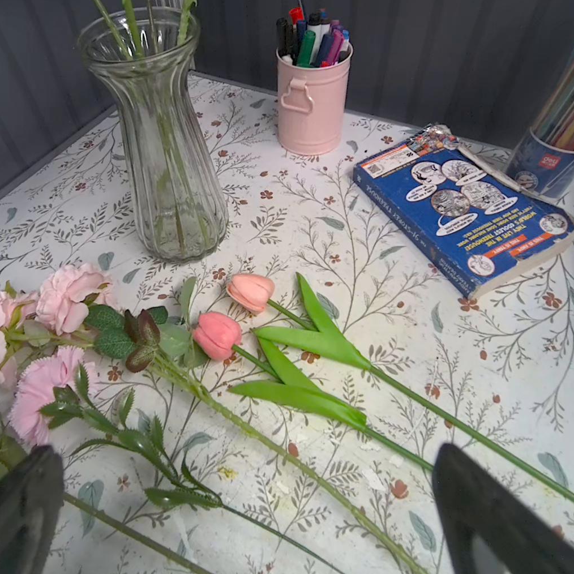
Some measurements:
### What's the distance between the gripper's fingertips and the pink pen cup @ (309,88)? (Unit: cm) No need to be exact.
Looks like 43 centimeters.

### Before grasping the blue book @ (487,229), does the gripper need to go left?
No

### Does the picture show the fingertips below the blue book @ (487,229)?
Yes.

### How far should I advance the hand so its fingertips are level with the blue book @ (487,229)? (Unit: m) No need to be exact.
0.29 meters in the pointing direction.

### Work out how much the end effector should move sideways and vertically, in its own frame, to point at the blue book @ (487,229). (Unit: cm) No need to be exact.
You'd move 25 centimeters right and 7 centimeters down.

